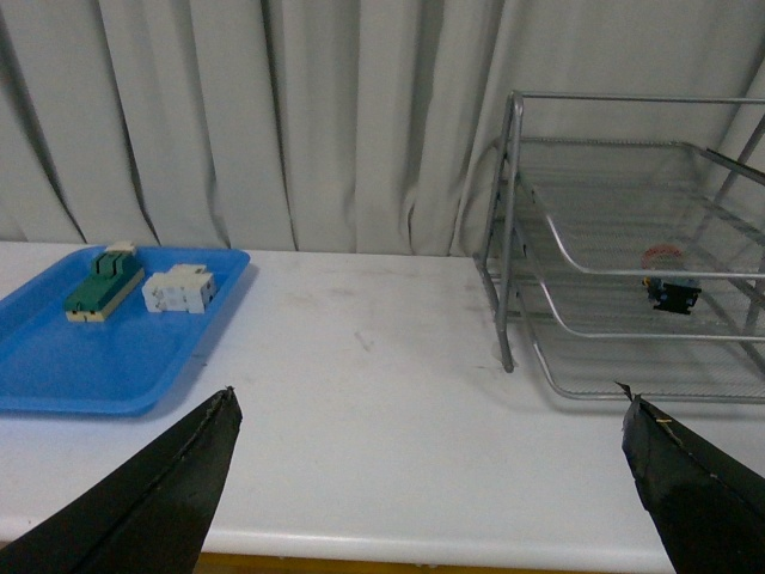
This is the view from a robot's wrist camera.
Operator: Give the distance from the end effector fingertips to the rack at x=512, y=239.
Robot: 17.3 in
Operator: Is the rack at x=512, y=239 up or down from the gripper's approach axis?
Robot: down
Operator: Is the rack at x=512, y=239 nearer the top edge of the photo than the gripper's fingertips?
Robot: yes
